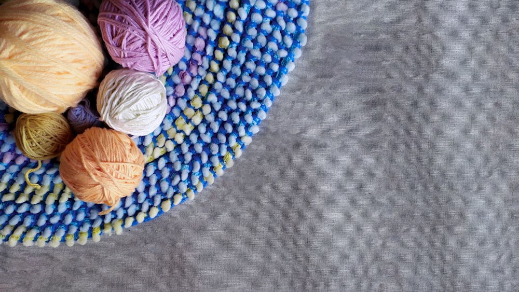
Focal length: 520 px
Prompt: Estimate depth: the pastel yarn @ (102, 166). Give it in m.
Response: I'd estimate 0.431 metres.

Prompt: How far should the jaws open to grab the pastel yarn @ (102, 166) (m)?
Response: 0.070 metres or so.

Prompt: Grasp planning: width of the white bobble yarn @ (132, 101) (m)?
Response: About 0.060 metres across.

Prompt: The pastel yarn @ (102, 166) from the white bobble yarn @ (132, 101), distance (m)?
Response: I'd say 0.059 metres.

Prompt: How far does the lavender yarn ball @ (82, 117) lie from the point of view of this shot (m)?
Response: Estimated at 0.455 metres.

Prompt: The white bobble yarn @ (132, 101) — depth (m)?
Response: Its depth is about 0.430 metres.

